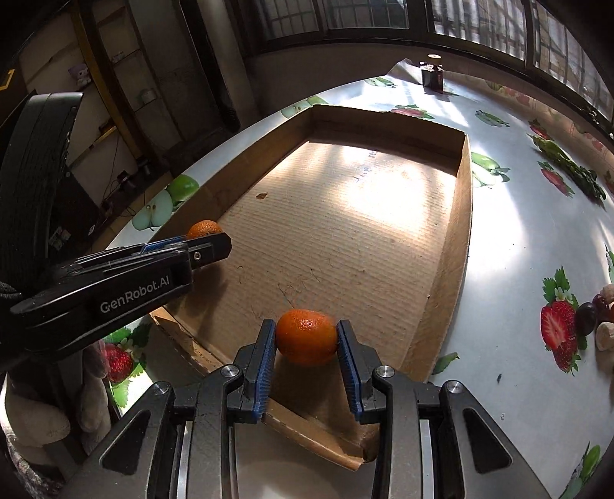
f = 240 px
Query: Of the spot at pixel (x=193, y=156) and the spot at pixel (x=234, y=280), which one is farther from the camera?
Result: spot at pixel (x=193, y=156)
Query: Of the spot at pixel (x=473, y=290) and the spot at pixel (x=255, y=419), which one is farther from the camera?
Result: spot at pixel (x=473, y=290)
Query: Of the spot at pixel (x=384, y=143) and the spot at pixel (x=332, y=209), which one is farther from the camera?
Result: spot at pixel (x=384, y=143)
